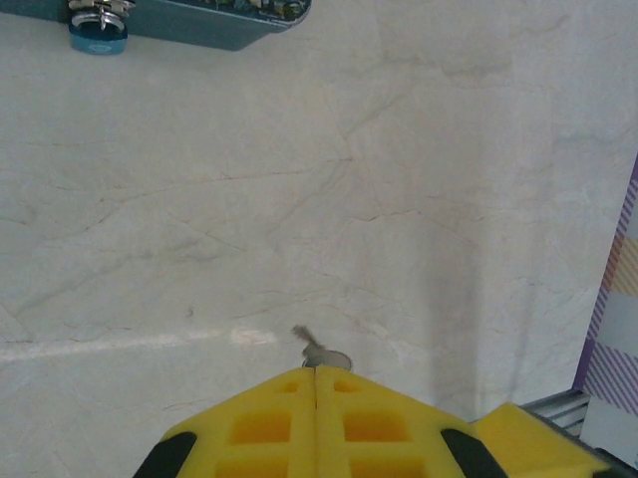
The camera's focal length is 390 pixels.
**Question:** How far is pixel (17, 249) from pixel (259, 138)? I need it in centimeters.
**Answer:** Straight line: 15.2 centimetres.

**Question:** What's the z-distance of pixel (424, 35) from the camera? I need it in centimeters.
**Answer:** It's about 30.9 centimetres away.

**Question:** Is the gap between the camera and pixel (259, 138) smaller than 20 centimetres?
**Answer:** no

